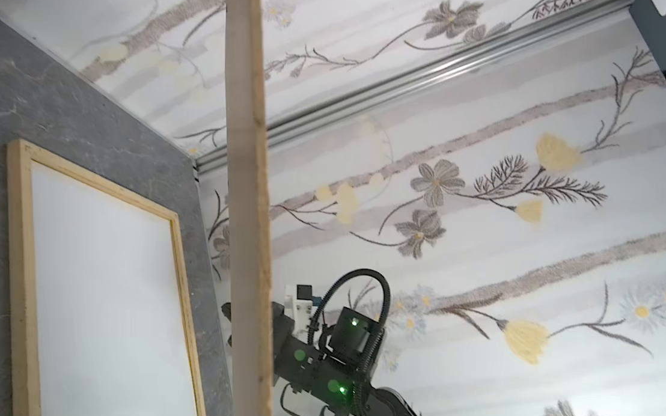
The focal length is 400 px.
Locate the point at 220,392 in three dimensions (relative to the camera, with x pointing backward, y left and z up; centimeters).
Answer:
(-73.7, 21.8, -33.5)

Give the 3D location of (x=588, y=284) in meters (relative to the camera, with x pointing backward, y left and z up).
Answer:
(-0.814, -0.454, -0.133)

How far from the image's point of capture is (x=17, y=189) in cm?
39.4

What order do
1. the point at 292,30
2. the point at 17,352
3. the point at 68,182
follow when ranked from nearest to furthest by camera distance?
the point at 17,352 < the point at 68,182 < the point at 292,30

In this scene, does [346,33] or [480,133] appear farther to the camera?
[480,133]

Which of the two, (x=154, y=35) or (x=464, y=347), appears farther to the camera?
(x=464, y=347)

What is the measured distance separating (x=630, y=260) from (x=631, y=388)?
20.7cm

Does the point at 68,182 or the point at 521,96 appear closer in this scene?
the point at 68,182

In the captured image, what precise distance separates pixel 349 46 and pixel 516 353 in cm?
62.7

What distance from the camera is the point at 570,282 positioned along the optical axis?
0.820 meters

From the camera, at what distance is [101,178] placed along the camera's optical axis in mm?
539

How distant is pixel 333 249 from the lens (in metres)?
0.903

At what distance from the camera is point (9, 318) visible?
0.354m

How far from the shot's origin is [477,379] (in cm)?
80.6

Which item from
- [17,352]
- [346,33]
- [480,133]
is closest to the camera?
[17,352]

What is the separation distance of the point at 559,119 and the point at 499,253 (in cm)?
27.6

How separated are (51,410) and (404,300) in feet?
2.141

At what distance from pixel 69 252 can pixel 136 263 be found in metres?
0.137

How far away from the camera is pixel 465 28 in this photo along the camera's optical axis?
0.874 metres

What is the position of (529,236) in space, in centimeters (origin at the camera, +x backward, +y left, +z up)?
(-84.8, -36.8, -5.5)

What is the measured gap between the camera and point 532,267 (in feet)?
2.740

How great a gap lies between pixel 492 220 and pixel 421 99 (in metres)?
0.287

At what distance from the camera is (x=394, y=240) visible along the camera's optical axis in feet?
2.907
